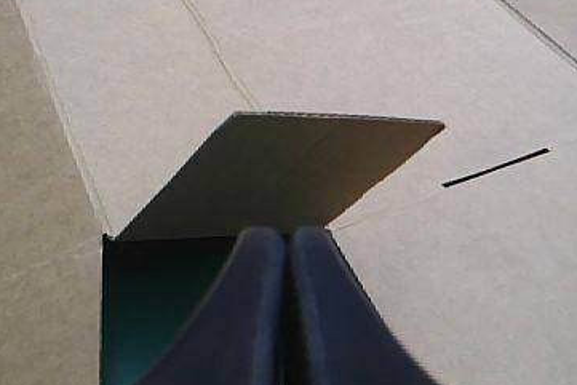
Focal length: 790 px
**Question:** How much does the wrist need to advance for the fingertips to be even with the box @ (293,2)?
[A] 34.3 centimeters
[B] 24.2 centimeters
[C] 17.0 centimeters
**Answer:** [A] 34.3 centimeters

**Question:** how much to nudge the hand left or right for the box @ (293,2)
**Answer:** right: 0.9 centimeters

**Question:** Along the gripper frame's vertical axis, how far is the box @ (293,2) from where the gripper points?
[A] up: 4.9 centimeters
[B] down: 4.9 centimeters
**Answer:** [B] down: 4.9 centimeters

